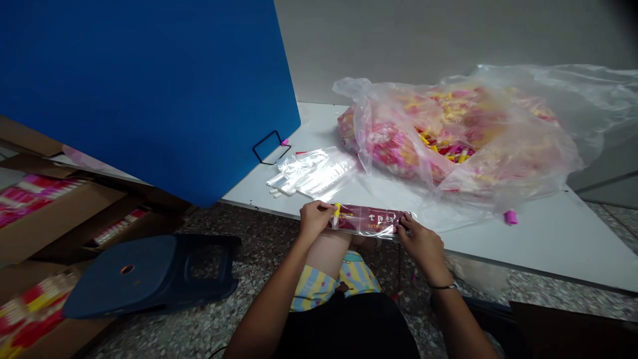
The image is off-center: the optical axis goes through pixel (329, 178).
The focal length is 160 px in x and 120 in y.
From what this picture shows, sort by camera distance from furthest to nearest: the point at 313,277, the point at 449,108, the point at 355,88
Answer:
the point at 449,108 → the point at 355,88 → the point at 313,277

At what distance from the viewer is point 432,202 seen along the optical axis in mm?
417

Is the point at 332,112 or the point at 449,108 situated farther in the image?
the point at 332,112

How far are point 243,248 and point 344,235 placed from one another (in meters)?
0.833

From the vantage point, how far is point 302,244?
0.285 metres

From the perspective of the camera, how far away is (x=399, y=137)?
451 millimetres

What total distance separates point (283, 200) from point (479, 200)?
507mm

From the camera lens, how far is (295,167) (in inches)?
19.56

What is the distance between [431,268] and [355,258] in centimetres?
20.0

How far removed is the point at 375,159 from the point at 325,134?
337mm

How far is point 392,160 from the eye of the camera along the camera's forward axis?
0.465m

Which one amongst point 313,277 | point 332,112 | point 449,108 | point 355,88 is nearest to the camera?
point 313,277

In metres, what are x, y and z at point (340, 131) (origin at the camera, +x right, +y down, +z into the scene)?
(0.045, -0.248, 0.626)

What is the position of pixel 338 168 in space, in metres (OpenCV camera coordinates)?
(0.032, -0.044, 0.516)

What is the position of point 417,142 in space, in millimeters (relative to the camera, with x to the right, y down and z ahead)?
(245, -135, 434)

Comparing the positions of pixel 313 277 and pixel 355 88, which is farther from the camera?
pixel 355 88

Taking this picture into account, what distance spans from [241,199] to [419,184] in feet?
1.726

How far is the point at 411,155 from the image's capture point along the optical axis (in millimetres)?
448

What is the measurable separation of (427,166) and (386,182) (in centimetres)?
12.3

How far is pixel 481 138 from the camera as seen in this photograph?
462 millimetres

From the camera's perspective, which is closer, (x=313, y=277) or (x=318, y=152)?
(x=313, y=277)

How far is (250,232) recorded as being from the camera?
100.2 cm

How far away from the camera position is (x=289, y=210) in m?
0.428
